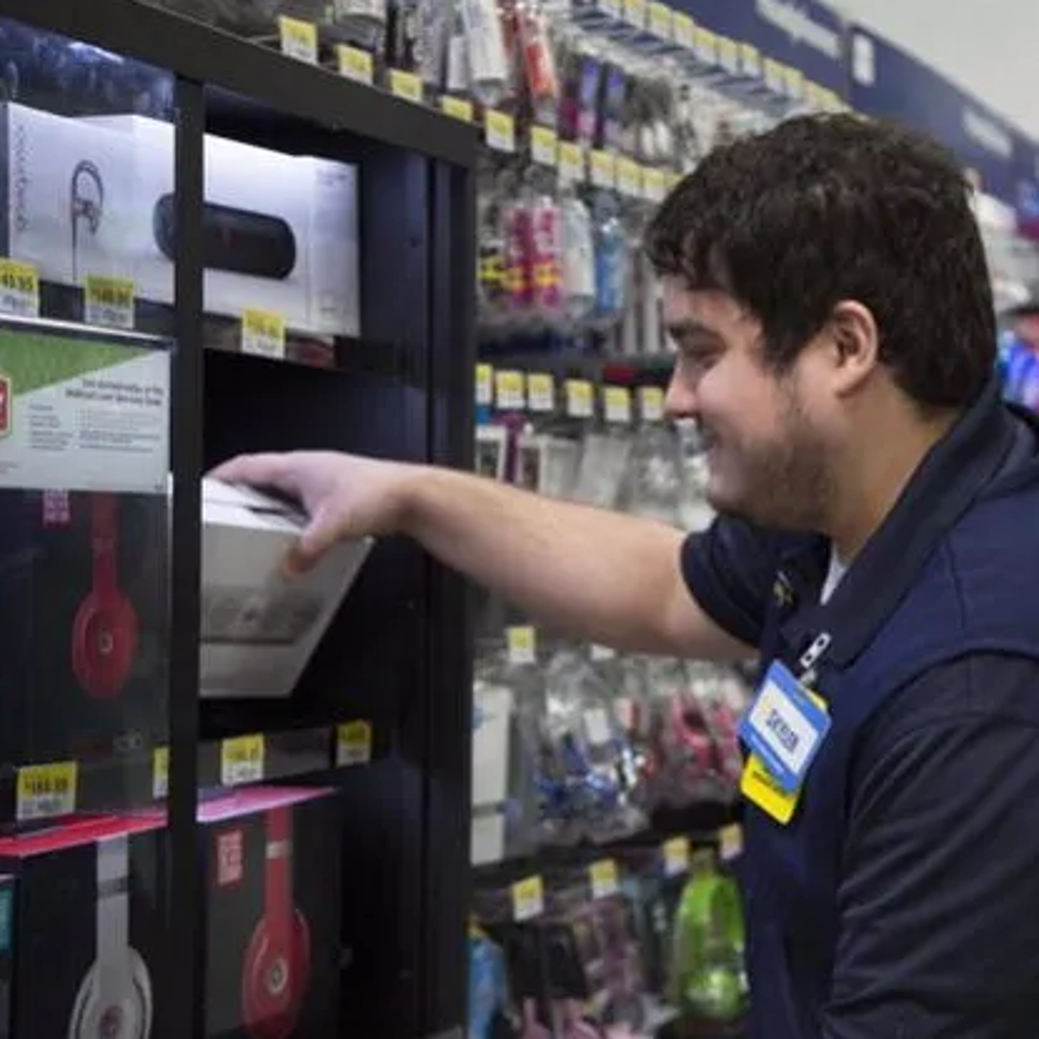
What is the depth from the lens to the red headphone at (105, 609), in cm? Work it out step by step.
Edge pixels: (105, 494), (105, 698)
True size across the view ≈ 20.6 cm
Size in the image = 698 − 494 = 204 px
Focal length ≈ 1740 px
Distance from the camera = focal length × true size / size in the image = 1740 × 20.6 / 204 = 175.7 cm
